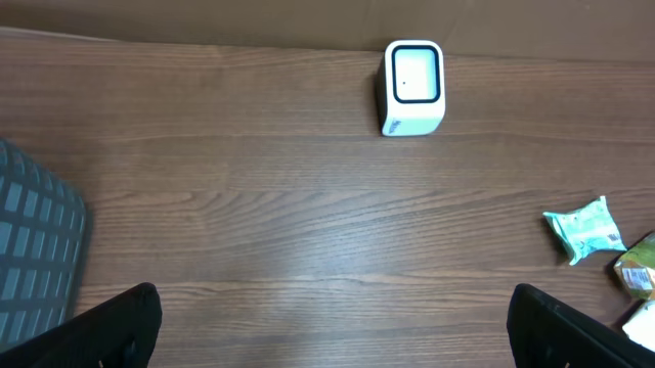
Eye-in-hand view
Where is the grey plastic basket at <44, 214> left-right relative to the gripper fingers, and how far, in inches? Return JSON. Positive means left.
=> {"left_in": 11.2}
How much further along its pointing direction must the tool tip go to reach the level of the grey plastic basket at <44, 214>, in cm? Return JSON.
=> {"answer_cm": 20.9}
